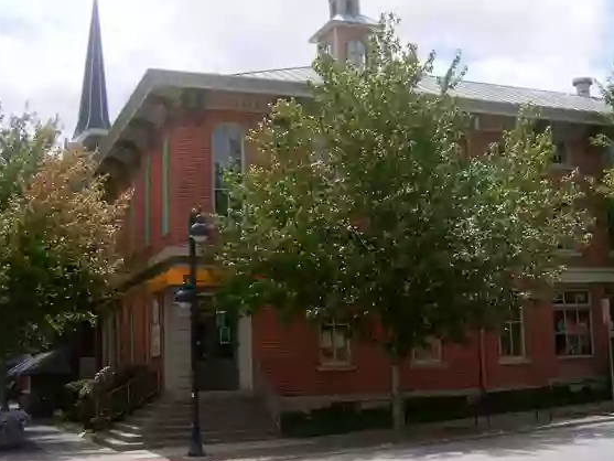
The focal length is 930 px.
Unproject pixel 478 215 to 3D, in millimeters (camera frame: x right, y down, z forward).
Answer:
(3764, -326, 20475)

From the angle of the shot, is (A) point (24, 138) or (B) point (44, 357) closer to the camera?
(A) point (24, 138)

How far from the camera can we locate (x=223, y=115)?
986 inches

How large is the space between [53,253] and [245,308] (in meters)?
5.37

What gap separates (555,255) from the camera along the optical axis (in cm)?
2383

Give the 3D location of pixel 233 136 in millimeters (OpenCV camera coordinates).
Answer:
(-1999, -2551, 25235)

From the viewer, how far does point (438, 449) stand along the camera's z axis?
730 inches

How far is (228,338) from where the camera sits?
81.6 feet

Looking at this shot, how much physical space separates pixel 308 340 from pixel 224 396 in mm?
2707

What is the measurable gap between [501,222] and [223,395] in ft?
27.7

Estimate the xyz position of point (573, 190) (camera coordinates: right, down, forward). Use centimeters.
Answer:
(700, -106, 2455)

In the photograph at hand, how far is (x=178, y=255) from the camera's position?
2386cm

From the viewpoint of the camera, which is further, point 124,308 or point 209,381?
point 124,308

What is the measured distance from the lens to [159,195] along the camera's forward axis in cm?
2645

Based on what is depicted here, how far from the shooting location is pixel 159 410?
2310 centimetres

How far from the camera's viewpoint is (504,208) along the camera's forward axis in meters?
20.7

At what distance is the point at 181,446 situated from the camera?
21355 mm

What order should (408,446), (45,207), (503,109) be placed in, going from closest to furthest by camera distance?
(408,446) < (45,207) < (503,109)

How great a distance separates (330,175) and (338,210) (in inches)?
43.9

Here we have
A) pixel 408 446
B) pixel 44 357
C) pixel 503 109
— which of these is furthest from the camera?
pixel 44 357

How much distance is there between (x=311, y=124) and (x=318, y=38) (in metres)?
11.2

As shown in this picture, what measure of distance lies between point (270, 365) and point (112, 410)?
4.59 meters
